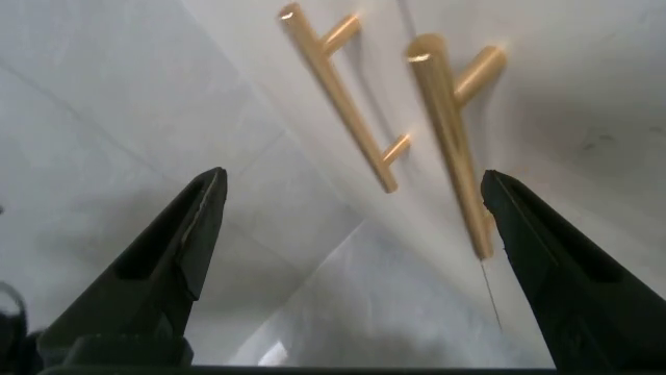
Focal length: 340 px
[request] Distance of the point at (x=141, y=166) from the lens?
[reply] Approximately 20.9 inches.
[request] Can you tell how far the point at (x=244, y=178) is from the camera?
[reply] 25.5 inches.
[request] How far back is the point at (x=145, y=215) relative to the point at (x=50, y=104), as seen by the camera?
[reply] 5.7 inches more distance.
[request] Quick one: depth of the point at (x=70, y=155)?
[reply] That's 18.5 inches.
[request] What distance is the point at (x=138, y=30) from the camera at?
[reply] Maybe 17.3 inches.
[request] Is the camera more than 10 inches away from the point at (x=208, y=90)? Return a boolean.
[reply] True
[request] Now find how far the point at (x=138, y=30) is from the point at (x=141, y=166).
[reply] Around 7.8 inches.
[request] Find the distance between the point at (x=145, y=215) and the point at (x=208, y=90).
[reply] It comes to 9.4 inches.
